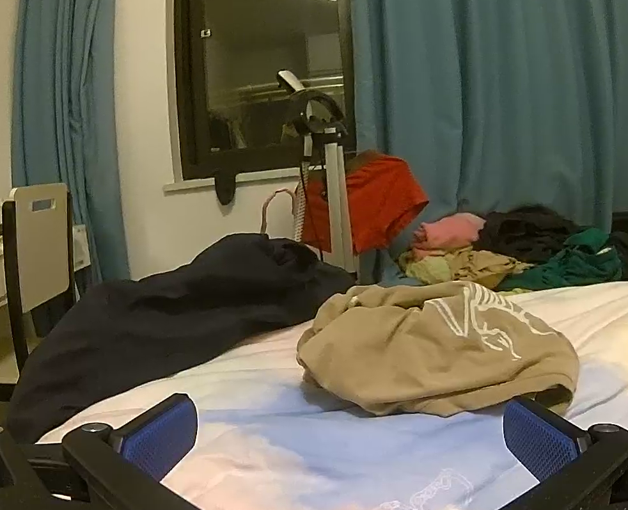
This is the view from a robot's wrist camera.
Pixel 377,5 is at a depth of 1.59 metres.
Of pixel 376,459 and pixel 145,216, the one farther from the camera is pixel 145,216.
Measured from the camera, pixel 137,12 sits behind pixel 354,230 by 0.42 metres.
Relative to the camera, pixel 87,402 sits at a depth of 0.53 metres.
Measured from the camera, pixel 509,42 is 1.55 metres away.
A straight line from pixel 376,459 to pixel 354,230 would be 1.08 metres long.
